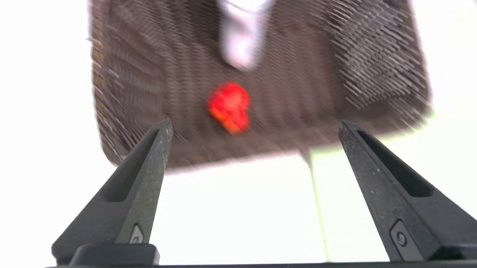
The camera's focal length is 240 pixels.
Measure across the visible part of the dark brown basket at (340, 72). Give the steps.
True size ~ 29.6 cm
Opposite edges: (93, 83), (427, 83)
Size in the image = 427 - 93 = 334 px
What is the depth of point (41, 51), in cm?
33.8
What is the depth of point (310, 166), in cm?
30.1
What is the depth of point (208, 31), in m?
0.316
